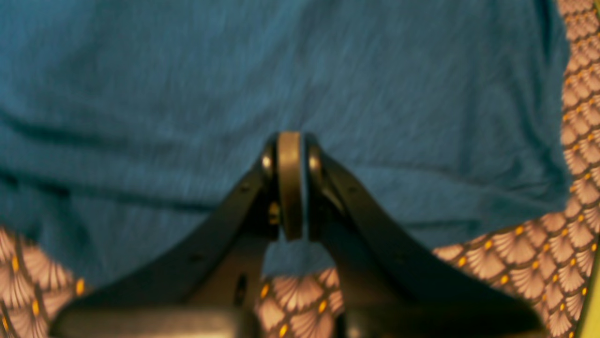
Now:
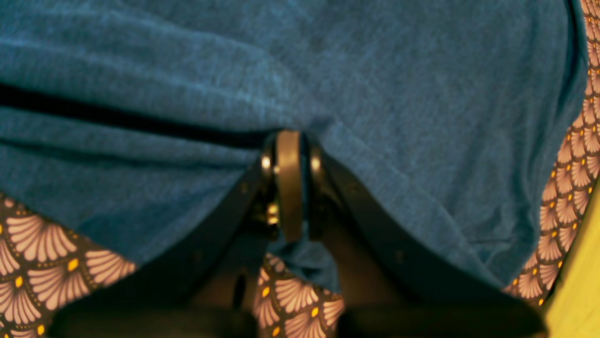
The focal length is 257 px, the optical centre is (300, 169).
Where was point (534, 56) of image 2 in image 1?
[502, 16]
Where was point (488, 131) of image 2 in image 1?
[479, 88]
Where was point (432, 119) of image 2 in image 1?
[421, 88]
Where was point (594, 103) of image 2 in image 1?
[583, 45]
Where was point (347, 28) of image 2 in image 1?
[323, 31]
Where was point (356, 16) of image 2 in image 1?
[328, 20]
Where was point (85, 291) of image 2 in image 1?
hidden
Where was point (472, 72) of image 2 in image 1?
[446, 41]
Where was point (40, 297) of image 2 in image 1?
hidden
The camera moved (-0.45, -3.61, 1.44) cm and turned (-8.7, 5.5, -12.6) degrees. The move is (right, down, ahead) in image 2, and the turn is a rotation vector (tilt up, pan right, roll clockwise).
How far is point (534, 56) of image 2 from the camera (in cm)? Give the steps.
Same point in image 1: (502, 16)
Lens distortion: small
With the camera's turn undone = (502, 16) rotated by (8.7, -5.5, 12.6) degrees = (513, 21)
Parallax in y = 21 - 56 = -35 px
Pixels from centre = 21 - 169 = -148 px
Depth = (focal length · move down - pixels from centre · move ahead) / parallax = (257 · (-3.61) - (-148) · 1.44) / (-35) = (-927.77 - (-213.12)) / (-35) = -714.65 / (-35) = 20.4 cm
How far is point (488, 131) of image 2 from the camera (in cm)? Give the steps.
Same point in image 1: (479, 88)
Lens distortion: small
With the camera's turn undone = (479, 88) rotated by (8.7, -5.5, 12.6) degrees = (469, 89)
Parallax in y = 89 - 131 = -42 px
Pixels from centre = 89 - 169 = -80 px
Depth = (focal length · move down - pixels from centre · move ahead) / parallax = (257 · (-3.61) - (-80) · 1.44) / (-42) = (-927.77 - (-115.2)) / (-42) = -812.57 / (-42) = 19.3 cm
